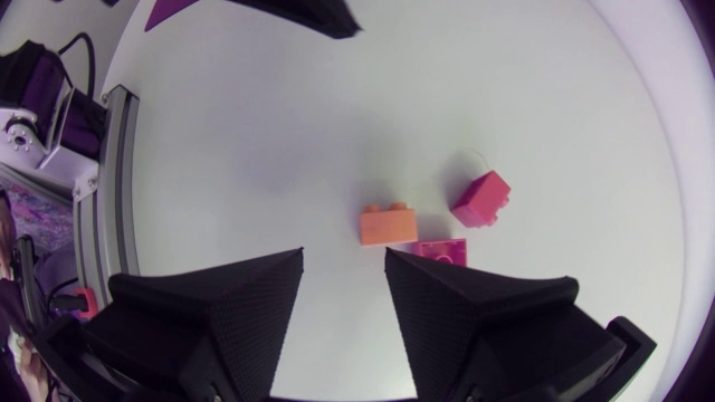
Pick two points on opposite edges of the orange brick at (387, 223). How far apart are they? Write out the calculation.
Real size ~ 3.2 cm
Opposite edges: (360, 226), (415, 221)
Size in the image = sqrt((415 - 360)**2 + (226 - 221)**2) = 55 px
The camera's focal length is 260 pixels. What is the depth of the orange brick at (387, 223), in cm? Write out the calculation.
Depth = focal length * real size / size in the image = 260 * 3.2 / 55 = 15.1 cm
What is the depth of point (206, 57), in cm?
21.4
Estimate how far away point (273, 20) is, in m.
0.220
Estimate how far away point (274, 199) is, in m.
0.178
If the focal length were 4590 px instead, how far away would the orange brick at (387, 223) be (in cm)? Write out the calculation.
Depth = focal length * real size / size in the image = 4590 * 3.2 / 55 = 267.1 cm
